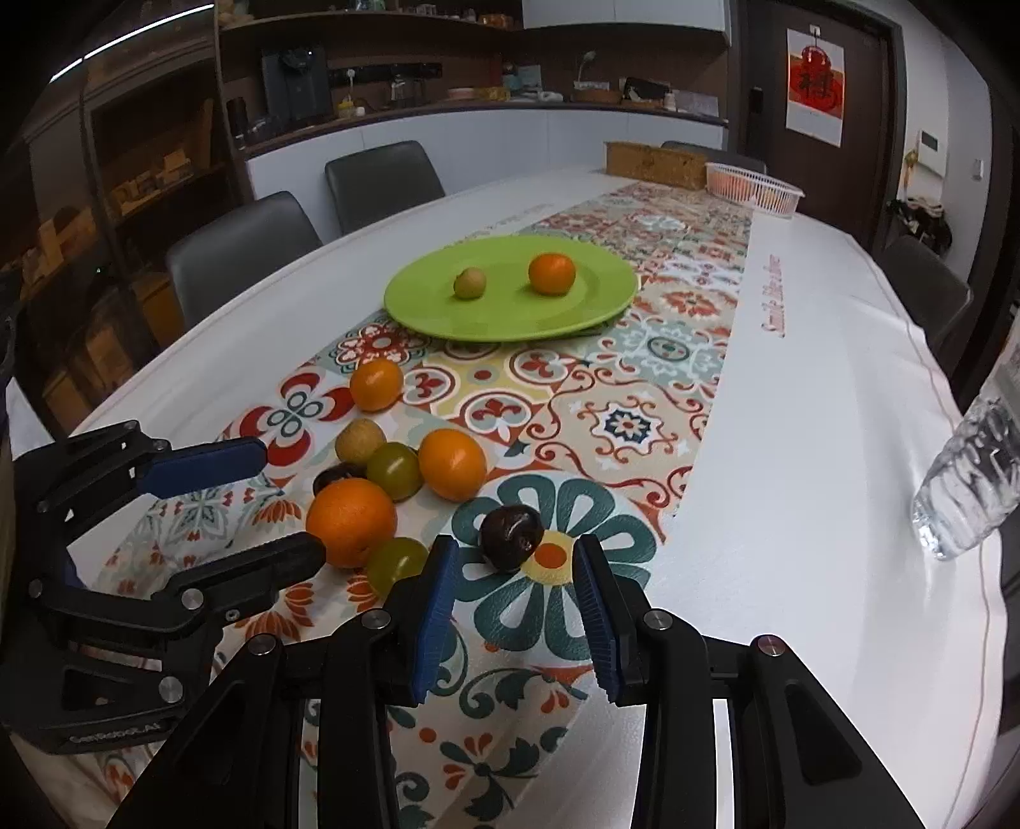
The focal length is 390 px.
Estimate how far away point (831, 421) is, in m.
0.210
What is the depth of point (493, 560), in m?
0.152
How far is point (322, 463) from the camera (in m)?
0.209
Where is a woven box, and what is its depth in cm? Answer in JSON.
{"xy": [628, 159], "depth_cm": 78.8}
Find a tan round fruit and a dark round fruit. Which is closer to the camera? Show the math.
Tan round fruit: pixel (356, 444), depth: about 18.6 cm
Dark round fruit: pixel (511, 530), depth: about 15.0 cm
Compare the depths: 15.0 < 18.6
Closer: dark round fruit
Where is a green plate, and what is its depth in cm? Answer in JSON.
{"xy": [419, 300], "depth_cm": 31.6}
